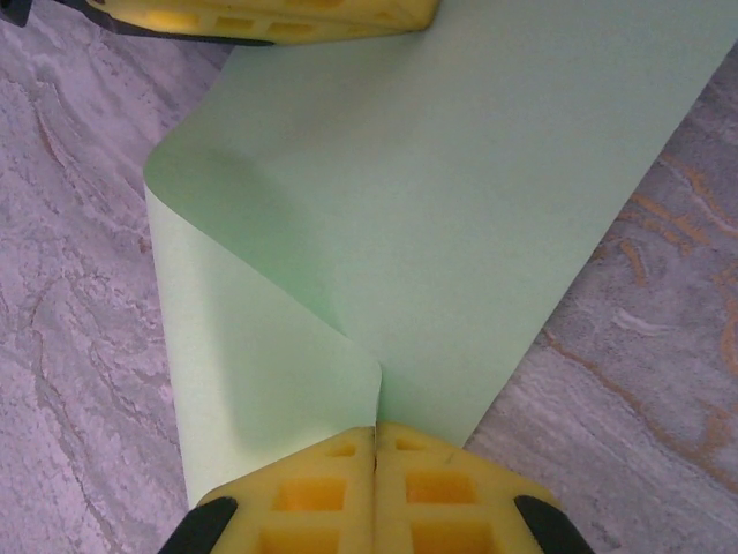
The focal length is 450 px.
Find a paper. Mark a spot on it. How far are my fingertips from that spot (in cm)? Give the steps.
Where the fingertips would meet: at (375, 448), depth ~ 9.3 cm
Paper: at (393, 202), depth ~ 9.7 cm
Ahead = object depth - fingertip depth = 9.7 - 9.3 = 0.4 cm
Right of the fingertips ~ 0.4 cm
Down from the fingertips ~ -5.2 cm
Straight-line distance = sqrt(ahead**2 + right**2 + down**2) = sqrt(0.4**2 + 0.4**2 + (-5.2)**2) = 5.2 cm
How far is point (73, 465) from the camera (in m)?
0.132
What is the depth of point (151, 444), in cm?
12.1
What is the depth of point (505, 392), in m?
0.088
